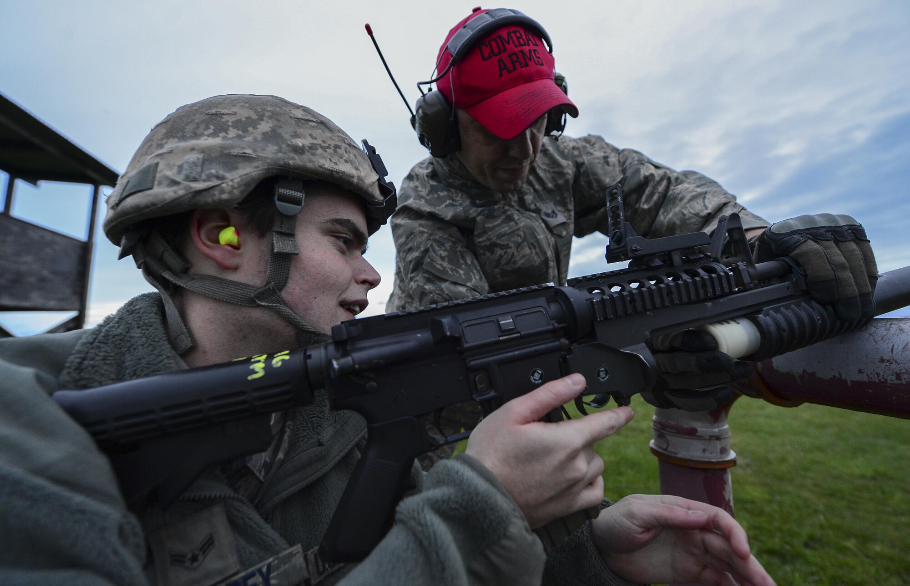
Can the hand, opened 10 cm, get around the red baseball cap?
no
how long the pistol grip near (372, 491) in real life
11.3 cm
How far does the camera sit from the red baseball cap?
70.0 cm
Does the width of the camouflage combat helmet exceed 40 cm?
no
